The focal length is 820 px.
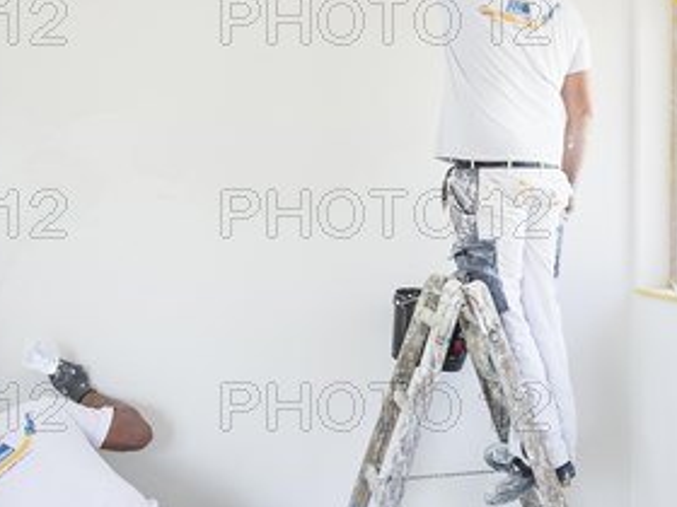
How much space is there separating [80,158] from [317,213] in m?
0.78

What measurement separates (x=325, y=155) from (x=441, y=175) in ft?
1.33

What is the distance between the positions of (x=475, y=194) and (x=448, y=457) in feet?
3.44

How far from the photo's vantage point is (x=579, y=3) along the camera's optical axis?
2.89 metres

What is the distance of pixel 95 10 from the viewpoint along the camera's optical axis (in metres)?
2.79

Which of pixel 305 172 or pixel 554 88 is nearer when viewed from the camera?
pixel 554 88

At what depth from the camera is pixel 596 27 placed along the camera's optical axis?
2.90m

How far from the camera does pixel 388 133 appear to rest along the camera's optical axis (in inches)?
112

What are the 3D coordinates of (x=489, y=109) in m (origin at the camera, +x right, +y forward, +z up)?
(0.43, 2.27, 0.40)

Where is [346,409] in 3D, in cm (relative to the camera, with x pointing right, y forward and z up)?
(3, 285, -54)

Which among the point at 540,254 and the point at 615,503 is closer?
the point at 540,254

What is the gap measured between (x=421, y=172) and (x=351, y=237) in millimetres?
333

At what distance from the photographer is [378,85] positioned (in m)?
2.83

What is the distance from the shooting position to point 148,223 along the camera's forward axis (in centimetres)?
282

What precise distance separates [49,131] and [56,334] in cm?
65

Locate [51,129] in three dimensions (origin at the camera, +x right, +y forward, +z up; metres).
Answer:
(-0.90, 2.80, 0.40)

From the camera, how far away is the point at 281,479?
9.33ft

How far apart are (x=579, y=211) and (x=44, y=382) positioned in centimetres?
191

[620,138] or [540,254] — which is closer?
[540,254]

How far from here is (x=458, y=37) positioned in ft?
7.58

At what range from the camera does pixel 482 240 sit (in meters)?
2.30
